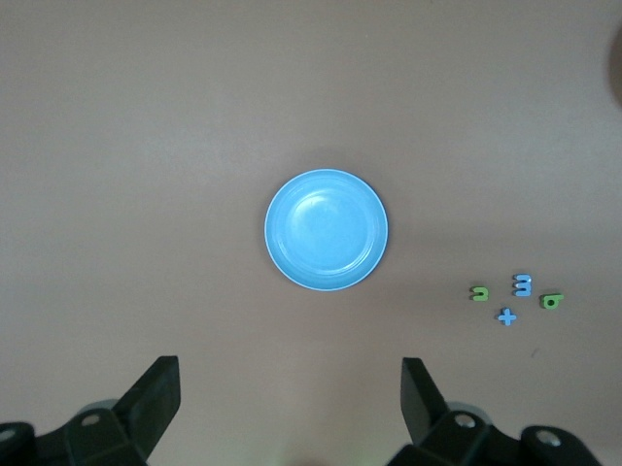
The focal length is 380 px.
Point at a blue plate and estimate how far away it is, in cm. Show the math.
Position in the image: (327, 230)
Endpoints: (264, 230), (388, 230)
Size in pixels = 388 − 264 = 124 px
Actual size ≈ 20.1 cm
Distance = focal length × actual size ÷ size in pixels = 380 × 20.1 ÷ 124 = 61.6 cm
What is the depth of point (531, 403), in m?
0.66
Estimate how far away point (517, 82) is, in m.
0.59
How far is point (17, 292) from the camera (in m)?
0.68
